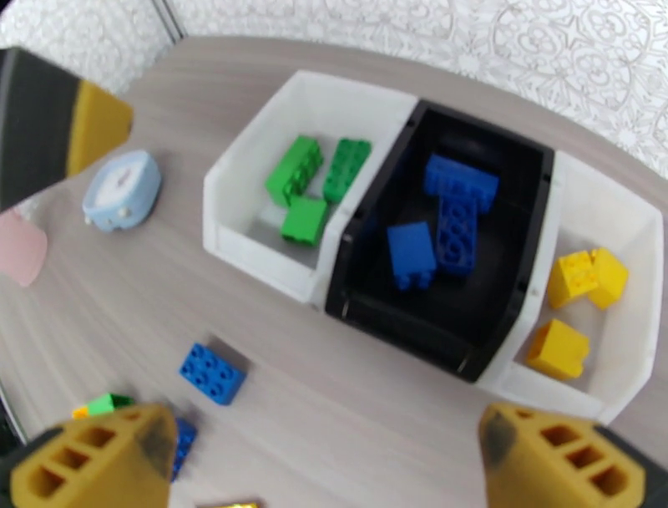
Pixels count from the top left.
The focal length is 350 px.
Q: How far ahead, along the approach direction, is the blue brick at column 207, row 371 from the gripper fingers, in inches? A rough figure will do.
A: roughly 5 inches
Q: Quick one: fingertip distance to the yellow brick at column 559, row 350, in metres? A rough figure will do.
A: roughly 0.20 metres
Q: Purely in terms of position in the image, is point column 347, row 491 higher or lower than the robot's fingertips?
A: lower
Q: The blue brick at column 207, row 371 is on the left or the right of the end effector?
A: left
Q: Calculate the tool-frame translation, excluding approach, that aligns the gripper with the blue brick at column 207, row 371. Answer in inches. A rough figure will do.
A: left by 4 inches and down by 4 inches
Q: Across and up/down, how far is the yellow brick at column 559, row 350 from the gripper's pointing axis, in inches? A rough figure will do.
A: right by 6 inches and down by 3 inches
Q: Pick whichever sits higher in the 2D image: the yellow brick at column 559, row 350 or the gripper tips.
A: the yellow brick at column 559, row 350
